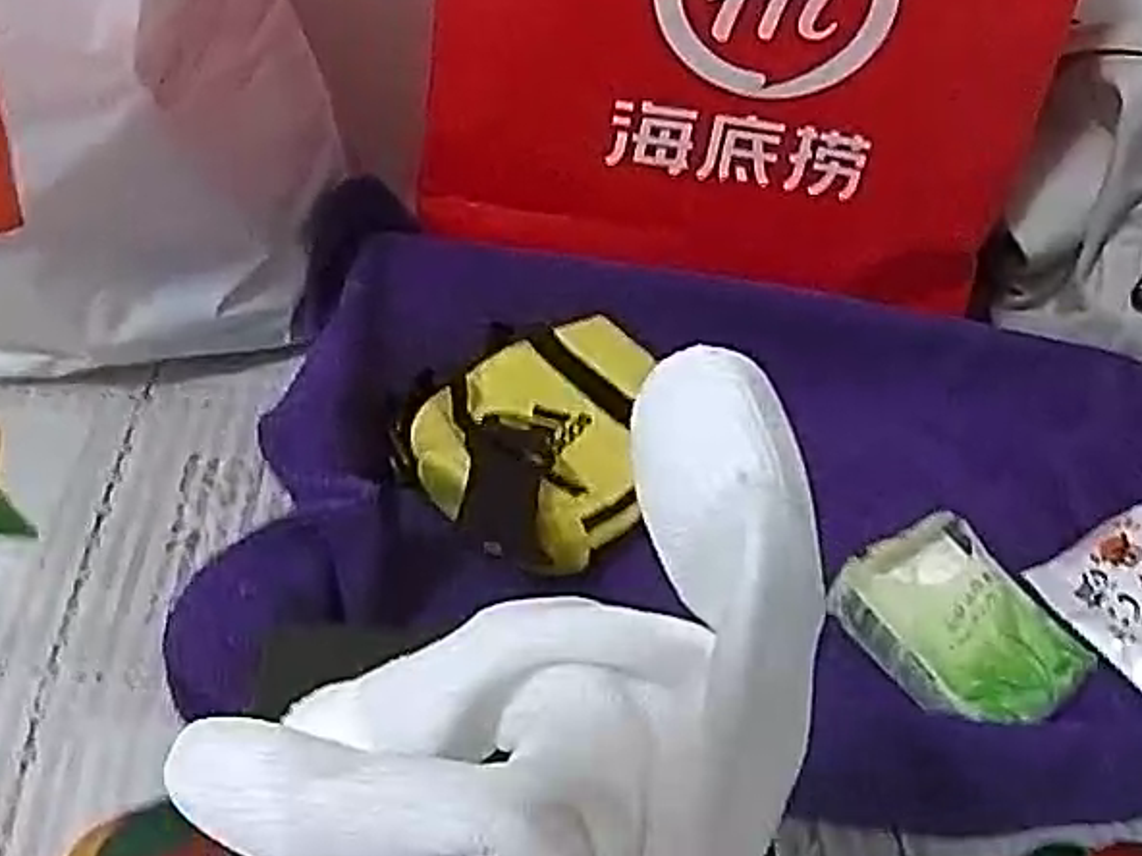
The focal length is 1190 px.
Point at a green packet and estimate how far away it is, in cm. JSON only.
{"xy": [928, 606], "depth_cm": 35.7}
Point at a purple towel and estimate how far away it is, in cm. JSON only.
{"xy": [919, 415], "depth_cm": 45.9}
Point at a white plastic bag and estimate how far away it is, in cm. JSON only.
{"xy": [6, 110], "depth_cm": 28.4}
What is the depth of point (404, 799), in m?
0.111
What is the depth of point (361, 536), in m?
0.310
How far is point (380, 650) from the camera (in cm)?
26.3
